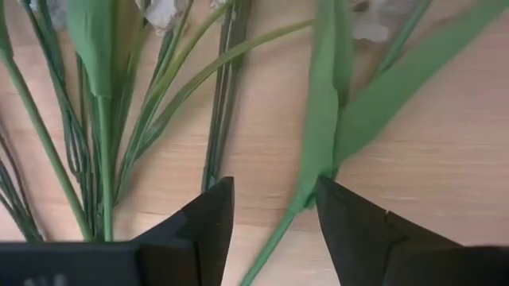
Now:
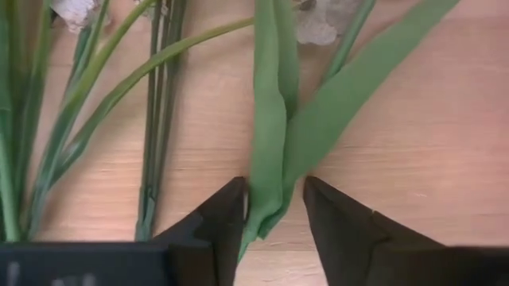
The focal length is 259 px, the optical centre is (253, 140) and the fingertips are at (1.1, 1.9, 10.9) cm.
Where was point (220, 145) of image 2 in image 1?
[275, 134]
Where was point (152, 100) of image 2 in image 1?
[218, 92]
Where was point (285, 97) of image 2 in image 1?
[338, 90]
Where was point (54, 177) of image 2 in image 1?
[138, 152]
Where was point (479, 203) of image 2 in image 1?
out of view
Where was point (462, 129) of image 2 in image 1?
out of view
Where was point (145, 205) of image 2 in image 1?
[208, 181]
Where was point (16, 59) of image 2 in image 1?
[115, 57]
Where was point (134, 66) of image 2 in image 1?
[205, 63]
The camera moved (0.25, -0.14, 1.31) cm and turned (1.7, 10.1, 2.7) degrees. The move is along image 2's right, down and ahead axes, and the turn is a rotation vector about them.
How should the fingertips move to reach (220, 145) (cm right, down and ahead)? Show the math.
Same point in image 1: (275, 134)
Lens distortion: small
Without the rotation = (275, 134) rotated by (-1.7, -10.1, -2.7) degrees = (229, 142)
Shift in x = 229 - 220 = 9 px, too small to triangulate
Depth by eye ≈ 10.5 cm
Right of the camera = (x - centre x) * depth / focal length = (220 - 253) * 10.5 / 259 = -1.3 cm
Down from the camera = (y - centre y) * depth / focal length = (145 - 140) * 10.5 / 259 = 0.2 cm
From the fingertips = (right, down, depth) - fingertips = (-1.3, 0.2, 10.5) - (1.1, 1.9, 10.9) = (-2.4, -1.7, -0.4) cm
Between the fingers? maybe
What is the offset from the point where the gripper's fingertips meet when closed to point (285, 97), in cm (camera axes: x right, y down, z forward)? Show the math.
Same point in image 1: (338, 90)
Lens distortion: small
Without the rotation = (338, 90) rotated by (-1.7, -10.1, -2.7) degrees = (287, 97)
Shift in x = 287 - 285 = 2 px, too small to triangulate
Depth by eye ≈ 8.9 cm
Right of the camera = (x - centre x) * depth / focal length = (285 - 253) * 8.9 / 259 = 1.1 cm
Down from the camera = (y - centre y) * depth / focal length = (97 - 140) * 8.9 / 259 = -1.5 cm
From the fingertips = (right, down, depth) - fingertips = (1.1, -1.5, 8.9) - (1.1, 1.9, 10.9) = (0.0, -3.4, -2.0) cm
Between the fingers? no
